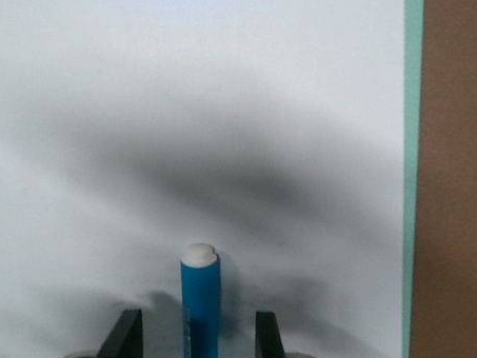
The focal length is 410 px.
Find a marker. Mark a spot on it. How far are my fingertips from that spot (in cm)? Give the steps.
Where the fingertips would meet: at (201, 335), depth ≈ 16.4 cm
Marker: at (200, 263), depth ≈ 16.7 cm
Forward = object depth - fingertip depth = 16.7 - 16.4 = 0.3 cm
Right of the fingertips ≈ 0.0 cm
Down from the fingertips ≈ -2.8 cm
Straight-line distance = √(forward² + right² + down²) = √(0.3² + 0.0² + (-2.8)²) = 2.8 cm
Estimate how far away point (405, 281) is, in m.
0.177
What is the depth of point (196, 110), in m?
0.169
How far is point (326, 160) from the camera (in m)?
0.170
